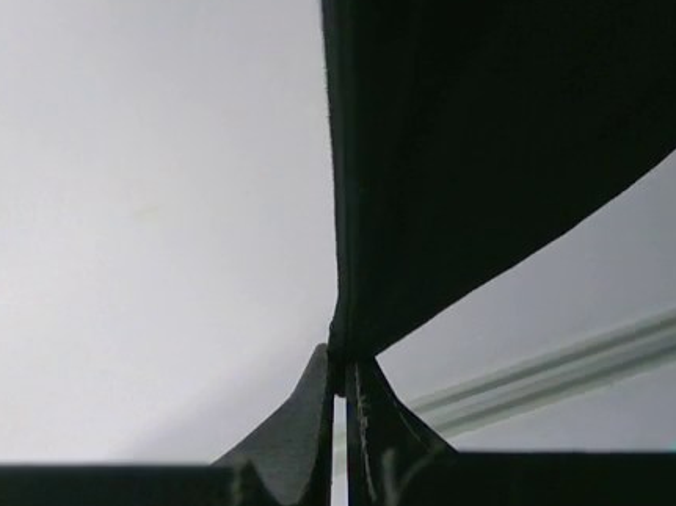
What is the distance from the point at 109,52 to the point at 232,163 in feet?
0.317

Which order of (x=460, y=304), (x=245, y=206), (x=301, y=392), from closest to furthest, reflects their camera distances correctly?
(x=301, y=392) < (x=245, y=206) < (x=460, y=304)

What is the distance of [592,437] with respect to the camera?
0.471 m

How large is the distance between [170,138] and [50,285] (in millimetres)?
152

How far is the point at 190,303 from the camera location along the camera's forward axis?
0.464m

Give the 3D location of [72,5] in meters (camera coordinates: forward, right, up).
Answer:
(0.353, -0.148, 0.138)

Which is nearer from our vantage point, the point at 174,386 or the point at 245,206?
the point at 245,206

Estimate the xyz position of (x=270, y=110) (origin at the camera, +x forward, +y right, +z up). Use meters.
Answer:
(0.393, -0.042, 0.089)

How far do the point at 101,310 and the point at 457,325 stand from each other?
276 mm

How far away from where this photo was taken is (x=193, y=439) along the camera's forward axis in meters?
0.540

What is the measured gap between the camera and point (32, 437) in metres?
0.530

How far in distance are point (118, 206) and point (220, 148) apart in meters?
0.082

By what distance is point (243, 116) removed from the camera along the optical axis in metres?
0.393

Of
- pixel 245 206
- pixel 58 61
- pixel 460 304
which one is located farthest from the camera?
pixel 460 304

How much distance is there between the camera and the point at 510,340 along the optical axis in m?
0.510

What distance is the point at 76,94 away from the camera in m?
0.379

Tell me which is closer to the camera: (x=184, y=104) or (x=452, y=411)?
(x=184, y=104)

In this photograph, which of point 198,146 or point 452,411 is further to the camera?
point 452,411

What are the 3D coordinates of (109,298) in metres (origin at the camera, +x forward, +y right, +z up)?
(0.459, -0.169, -0.034)

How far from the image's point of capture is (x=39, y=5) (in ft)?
1.157

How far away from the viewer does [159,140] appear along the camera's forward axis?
1.303 feet

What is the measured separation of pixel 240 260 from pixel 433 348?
17.7 cm

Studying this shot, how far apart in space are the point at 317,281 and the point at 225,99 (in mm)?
148
